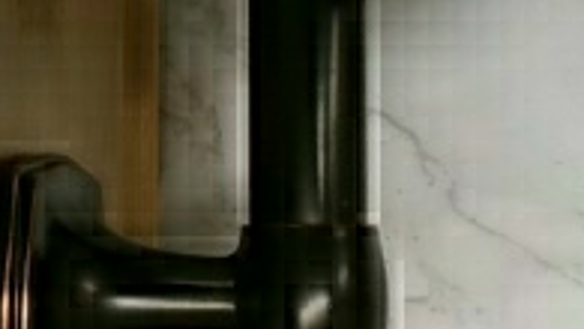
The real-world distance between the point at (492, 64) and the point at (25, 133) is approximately 14 centimeters.
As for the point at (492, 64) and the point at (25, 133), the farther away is the point at (492, 64).
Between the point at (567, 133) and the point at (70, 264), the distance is 15 centimeters.
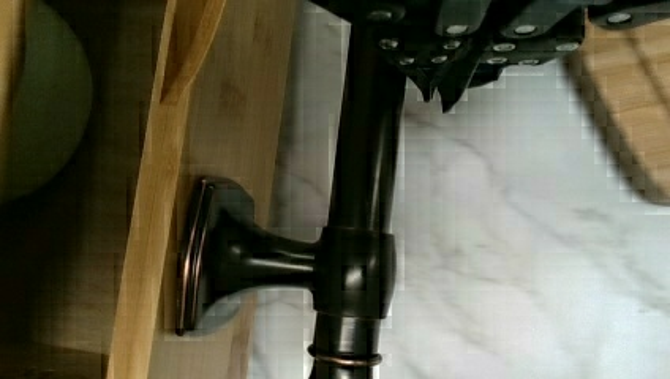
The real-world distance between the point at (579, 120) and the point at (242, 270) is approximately 19 centimeters.
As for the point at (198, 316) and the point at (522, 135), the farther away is the point at (522, 135).
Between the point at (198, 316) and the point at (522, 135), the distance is 18 centimeters.
